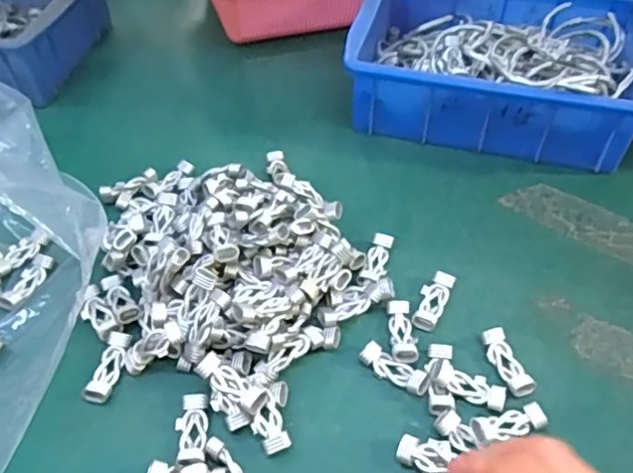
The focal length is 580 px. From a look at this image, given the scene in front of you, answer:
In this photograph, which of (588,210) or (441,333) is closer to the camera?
(441,333)

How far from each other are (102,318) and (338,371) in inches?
6.34

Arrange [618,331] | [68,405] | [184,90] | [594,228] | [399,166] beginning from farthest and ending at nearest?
1. [184,90]
2. [399,166]
3. [594,228]
4. [618,331]
5. [68,405]

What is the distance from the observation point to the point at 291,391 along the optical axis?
0.35m

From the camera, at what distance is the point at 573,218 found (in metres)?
0.44

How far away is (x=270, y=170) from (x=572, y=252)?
239mm

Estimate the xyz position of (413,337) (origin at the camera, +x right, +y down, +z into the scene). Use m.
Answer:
(0.062, 0.065, 0.372)

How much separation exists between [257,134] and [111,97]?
0.15 metres

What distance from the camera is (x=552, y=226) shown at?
439 mm

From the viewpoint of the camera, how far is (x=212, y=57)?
0.59m

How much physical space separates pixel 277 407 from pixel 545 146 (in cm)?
30.1

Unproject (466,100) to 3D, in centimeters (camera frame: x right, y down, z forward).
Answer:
(11.9, -10.7, 46.1)

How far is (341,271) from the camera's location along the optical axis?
0.39 meters

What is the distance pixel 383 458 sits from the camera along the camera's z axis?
0.32 meters

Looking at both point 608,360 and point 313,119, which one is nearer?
point 608,360

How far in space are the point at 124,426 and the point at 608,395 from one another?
287 mm

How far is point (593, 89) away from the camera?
1.428 feet

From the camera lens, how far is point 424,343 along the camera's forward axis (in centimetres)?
36.9

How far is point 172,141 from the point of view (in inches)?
20.02

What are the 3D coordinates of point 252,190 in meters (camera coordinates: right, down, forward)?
(-0.046, -0.033, 0.421)

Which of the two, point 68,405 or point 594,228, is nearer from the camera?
point 68,405

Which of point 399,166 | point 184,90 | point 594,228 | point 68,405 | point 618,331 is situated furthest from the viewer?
point 184,90

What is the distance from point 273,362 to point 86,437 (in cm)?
11.5
